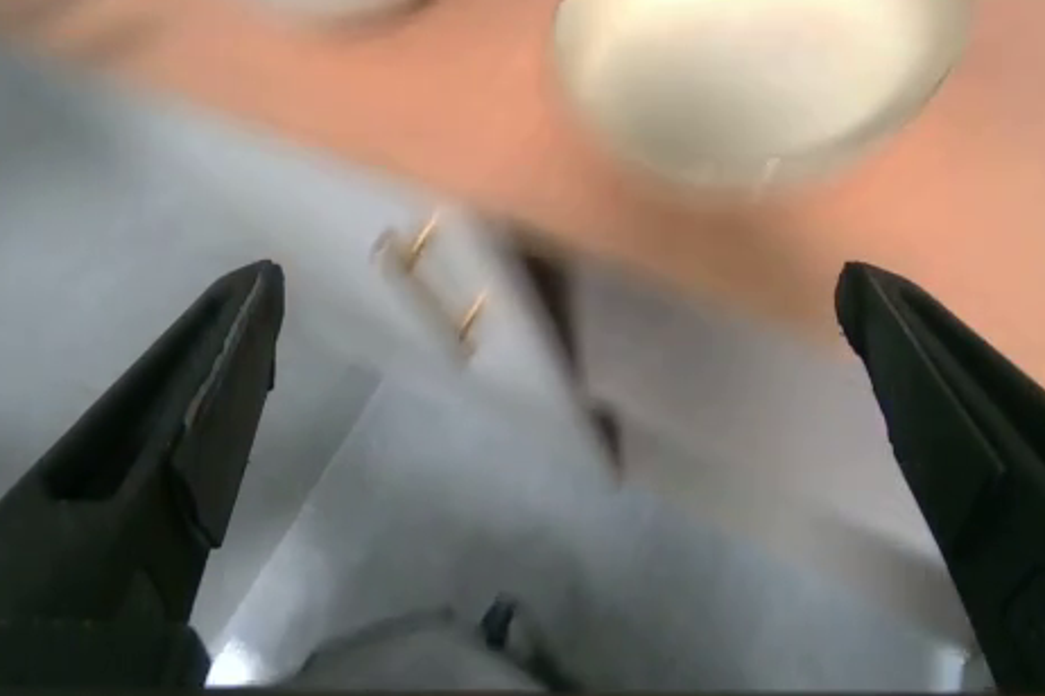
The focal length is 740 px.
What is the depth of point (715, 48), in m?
0.31
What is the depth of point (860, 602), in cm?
83.6
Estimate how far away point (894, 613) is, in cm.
83.0
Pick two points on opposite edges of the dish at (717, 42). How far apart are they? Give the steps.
Real size ≈ 15.1 cm
Edges: (552, 37), (959, 51)
Size in the image = √((959 - 552)² + (51 - 37)²) = 407 px
